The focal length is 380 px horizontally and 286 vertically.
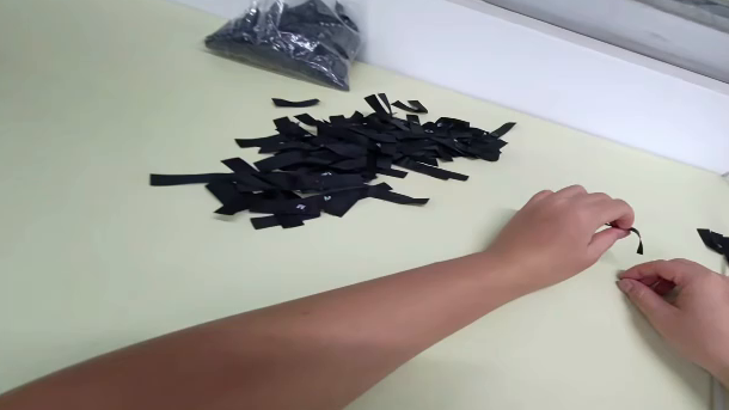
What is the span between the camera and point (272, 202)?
37.3cm

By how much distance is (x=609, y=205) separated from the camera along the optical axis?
250 millimetres

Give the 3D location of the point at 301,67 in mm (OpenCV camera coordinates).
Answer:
(-66, -222, 545)

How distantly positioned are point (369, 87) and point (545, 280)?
1.474ft

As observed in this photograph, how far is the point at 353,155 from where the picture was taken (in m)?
0.404

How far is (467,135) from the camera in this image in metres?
0.474

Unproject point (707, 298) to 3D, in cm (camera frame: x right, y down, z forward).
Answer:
(23.2, 9.0, 20.3)

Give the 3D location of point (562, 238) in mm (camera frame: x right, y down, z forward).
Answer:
(133, 32, 244)

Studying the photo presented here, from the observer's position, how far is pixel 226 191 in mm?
385

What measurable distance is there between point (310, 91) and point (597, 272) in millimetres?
439

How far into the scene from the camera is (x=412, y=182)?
402mm

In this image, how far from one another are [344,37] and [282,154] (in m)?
0.279

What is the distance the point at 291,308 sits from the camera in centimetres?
23.5

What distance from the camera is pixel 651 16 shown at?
0.447 m

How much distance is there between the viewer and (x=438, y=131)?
45.9 cm
